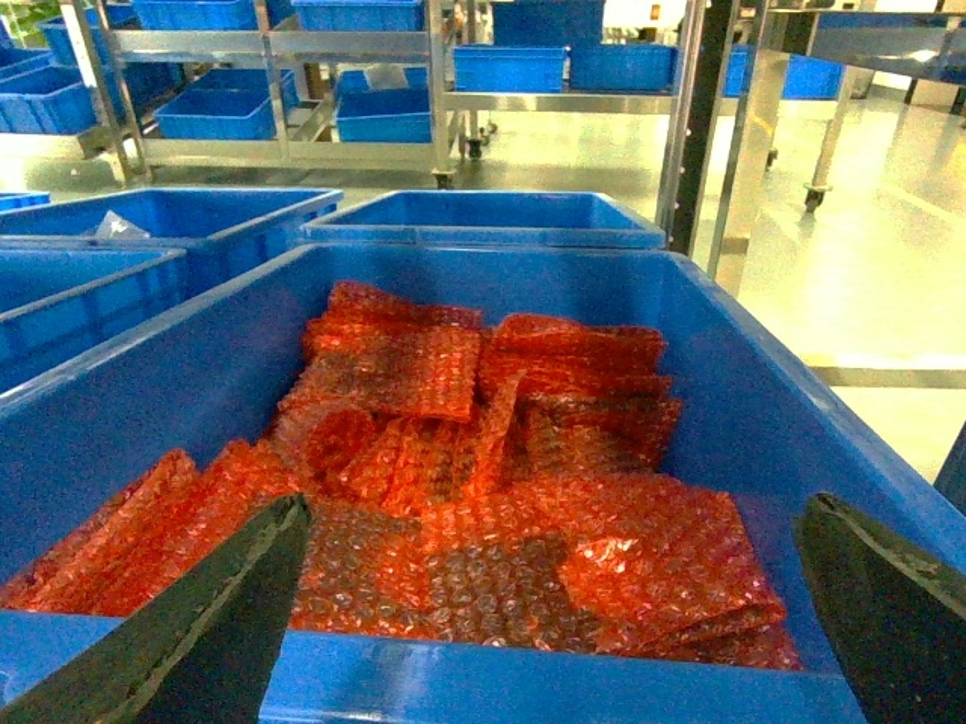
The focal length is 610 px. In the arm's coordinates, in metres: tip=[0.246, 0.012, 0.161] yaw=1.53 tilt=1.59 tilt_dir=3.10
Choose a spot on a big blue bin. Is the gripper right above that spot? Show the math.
Big blue bin: at (746, 395)
Spot straight below the gripper: (532, 693)
Error right in the image ~ 0.123 m
Error up in the image ~ 0.198 m
Image right, in the arm's axes = (cos(yaw), sin(yaw)) = (cos(1.53), sin(1.53)) = (0.041, 0.999)
Image up, in the arm's axes = (-sin(yaw), cos(yaw)) = (-0.999, 0.041)
Move = error right * image right + error up * image up = 0.123 * (0.041, 0.999) + 0.198 * (-0.999, 0.041) = (-0.193, 0.131) m
Goal = tip + move = (0.246, 0.012) + (-0.193, 0.131) = (0.053, 0.143) m
Length of the move = sqrt((-0.193)**2 + 0.131**2) = 0.233 m
Lined up (within 0.02 m)? 0.233 >= 0.02, so no
